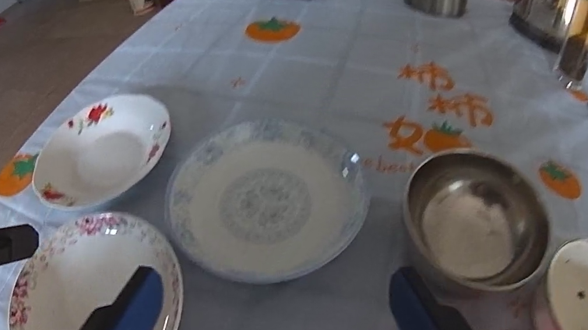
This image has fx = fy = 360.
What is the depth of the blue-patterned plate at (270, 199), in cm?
30.9
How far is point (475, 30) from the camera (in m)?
0.529
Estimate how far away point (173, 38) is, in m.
0.575
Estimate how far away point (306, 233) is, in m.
0.299
